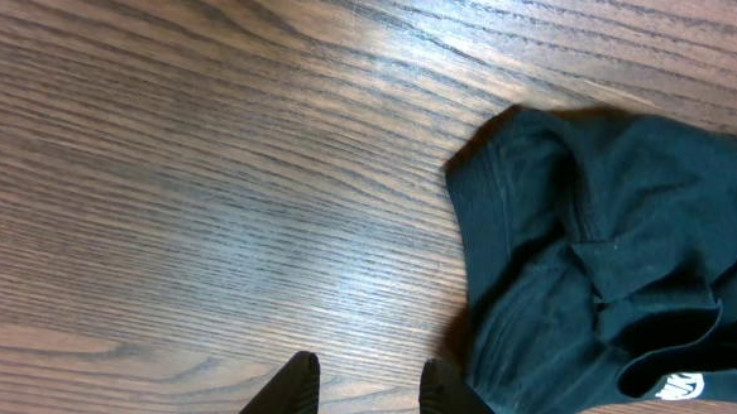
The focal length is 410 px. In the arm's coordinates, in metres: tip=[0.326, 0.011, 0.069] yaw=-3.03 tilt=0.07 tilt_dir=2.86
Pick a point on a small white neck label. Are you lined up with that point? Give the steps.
Small white neck label: at (682, 389)
Going straight down, the gripper lands at: (358, 221)
Error right in the picture ≈ 0.164 m
Error up in the picture ≈ -0.094 m
Picture right, in the arm's axes = (cos(yaw), sin(yaw)) = (cos(-3.03), sin(-3.03)) = (-0.994, -0.111)
Picture up, in the arm's axes = (-sin(yaw), cos(yaw)) = (0.111, -0.994)
Move = error right * picture right + error up * picture up = 0.164 * (-0.994, -0.111) + (-0.094) * (0.111, -0.994) = (-0.173, 0.075) m
New position = tip + move = (0.326, 0.011) + (-0.173, 0.075) = (0.153, 0.086) m
Length of the move = sqrt((-0.173)^2 + 0.075^2) = 0.189 m
Lined up (within 0.02 m)? 0.189 >= 0.02, so no
